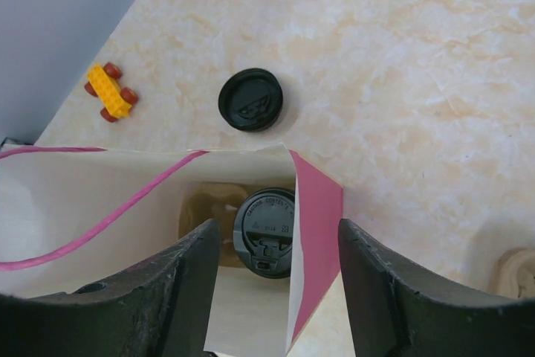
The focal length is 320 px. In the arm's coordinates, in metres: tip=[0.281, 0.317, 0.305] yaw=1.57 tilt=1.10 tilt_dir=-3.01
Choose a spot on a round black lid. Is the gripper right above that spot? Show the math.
Round black lid: pixel (251, 93)
Going straight down, the gripper lands at: (338, 242)
Gap right in the image ~ -0.115 m
Gap up in the image ~ 0.213 m
Image right, in the arm's axes = (cos(yaw), sin(yaw)) = (cos(1.57), sin(1.57)) = (0.001, 1.000)
Image up, in the arm's axes = (-sin(yaw), cos(yaw)) = (-1.000, 0.001)
Move = gap right * image right + gap up * image up = -0.115 * (0.001, 1.000) + 0.213 * (-1.000, 0.001) = (-0.213, -0.115) m
Goal = tip + move = (0.281, 0.317) + (-0.213, -0.115) = (0.068, 0.202) m
Distance to move = sqrt((-0.213)**2 + (-0.115)**2) = 0.242 m
Lined up (within 0.02 m)? 0.242 >= 0.02, so no
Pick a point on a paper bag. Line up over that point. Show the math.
Paper bag: pixel (61, 189)
Going straight down, the gripper lands at: (338, 242)
Gap right in the image ~ -0.202 m
Gap up in the image ~ 0.038 m
Image right, in the arm's axes = (cos(yaw), sin(yaw)) = (cos(1.57), sin(1.57)) = (0.001, 1.000)
Image up, in the arm's axes = (-sin(yaw), cos(yaw)) = (-1.000, 0.001)
Move = gap right * image right + gap up * image up = -0.202 * (0.001, 1.000) + 0.038 * (-1.000, 0.001) = (-0.038, -0.202) m
Goal = tip + move = (0.281, 0.317) + (-0.038, -0.202) = (0.243, 0.115) m
Distance to move = sqrt((-0.038)**2 + (-0.202)**2) = 0.206 m
Lined up to begin with (within 0.02 m)? 0.206 >= 0.02, so no
